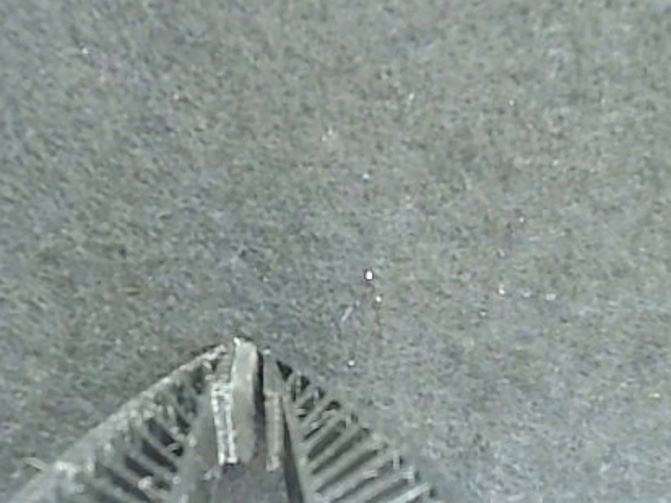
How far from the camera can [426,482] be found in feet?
0.322

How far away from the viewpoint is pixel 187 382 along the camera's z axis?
4.63 inches

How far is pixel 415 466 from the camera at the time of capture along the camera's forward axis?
0.331ft

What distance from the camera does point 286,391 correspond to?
4.73 inches
